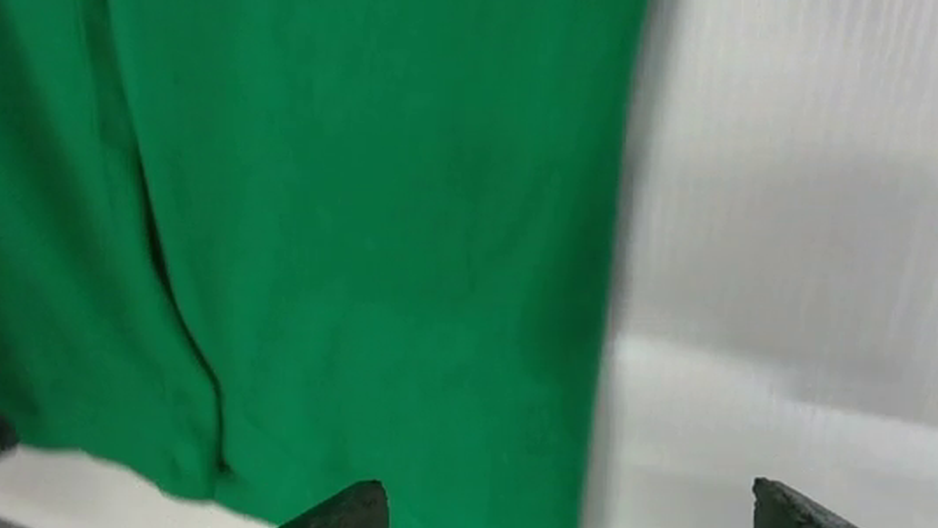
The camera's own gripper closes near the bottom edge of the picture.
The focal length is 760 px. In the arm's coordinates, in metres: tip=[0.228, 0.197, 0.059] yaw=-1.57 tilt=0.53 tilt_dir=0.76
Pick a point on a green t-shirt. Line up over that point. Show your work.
Green t-shirt: at (265, 139)
Where the gripper would land: (637, 405)
Offset right in the image ≈ -0.094 m
Offset up in the image ≈ 0.059 m
Image right, in the arm's axes = (cos(yaw), sin(yaw)) = (cos(-1.57), sin(-1.57)) = (0.001, -1.000)
Image up, in the arm's axes = (-sin(yaw), cos(yaw)) = (1.000, 0.001)
Move = offset right · image right + offset up · image up = -0.094 · (0.001, -1.000) + 0.059 · (1.000, 0.001) = (0.059, 0.094) m
New position = tip + move = (0.228, 0.197) + (0.059, 0.094) = (0.287, 0.291) m
Length of the move = √(0.059² + 0.094²) = 0.111 m
Lined up already (within 0.02 m)? 0.111 ≥ 0.02, so no
